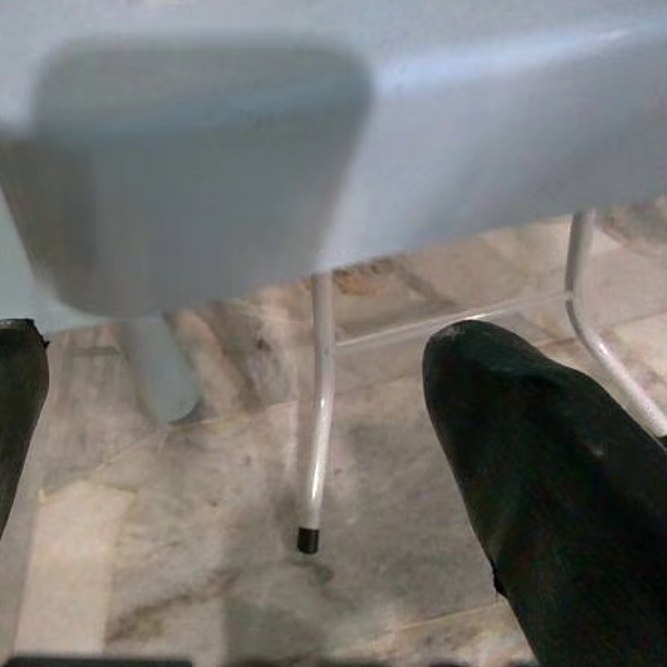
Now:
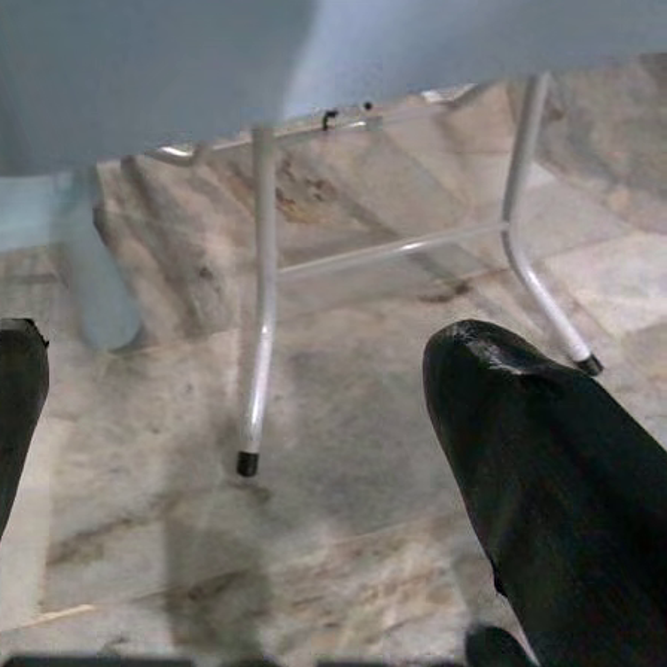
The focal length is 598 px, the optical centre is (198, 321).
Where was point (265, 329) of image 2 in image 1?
[324, 401]
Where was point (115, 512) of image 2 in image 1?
[174, 587]
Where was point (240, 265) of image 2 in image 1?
[297, 337]
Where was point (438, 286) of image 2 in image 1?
hidden
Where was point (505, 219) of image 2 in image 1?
[569, 288]
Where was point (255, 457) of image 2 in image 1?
[315, 533]
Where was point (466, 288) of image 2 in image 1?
hidden
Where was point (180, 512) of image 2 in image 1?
[240, 590]
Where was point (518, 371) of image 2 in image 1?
on the gripper
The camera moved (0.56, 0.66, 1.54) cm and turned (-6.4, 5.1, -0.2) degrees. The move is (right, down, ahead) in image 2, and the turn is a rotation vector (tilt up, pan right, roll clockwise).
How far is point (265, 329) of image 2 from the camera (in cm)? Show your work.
In image 1: (324, 401)
Lens distortion: small
With the camera's turn undone = (324, 401) rotated by (6.4, -5.1, 0.2) degrees = (268, 333)
Parallax in y = 333 - 329 = 4 px, too small to triangulate
Estimated depth ≈ 72.9 cm
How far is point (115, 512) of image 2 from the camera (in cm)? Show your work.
In image 1: (174, 587)
Lens distortion: small
With the camera's turn undone = (174, 587) rotated by (6.4, -5.1, 0.2) degrees = (122, 512)
Parallax in x = 122 - 115 = 7 px, too small to triangulate
Estimated depth ≈ 72.7 cm
